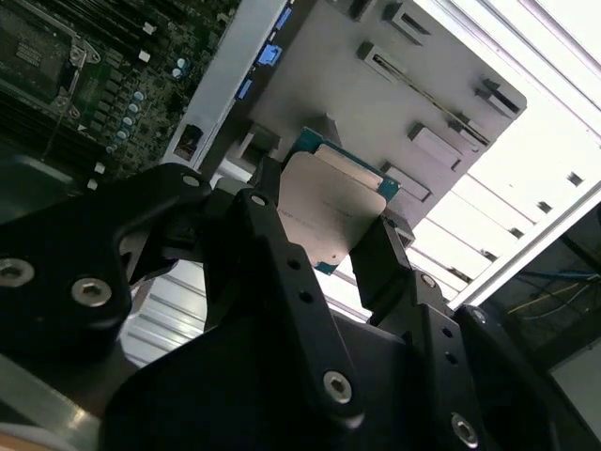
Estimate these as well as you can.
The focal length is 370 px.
- How much distance separates the camera from the chip at x=331, y=211? Reply in plain English.
- About 14.5cm.
- Give me the range from the camera to pixel x=428, y=249. Reply in plain English.
- It's about 43.3cm away.
- Tell me how far into the scene pixel x=151, y=234 sits, measured from the camera. Reply in plain English.
- I'd say 9.9cm.
- If you stretched a string from pixel x=428, y=249 straight to the chip at x=331, y=211, how long would it be? Reply in plain English.
- Straight line: 32.2cm.
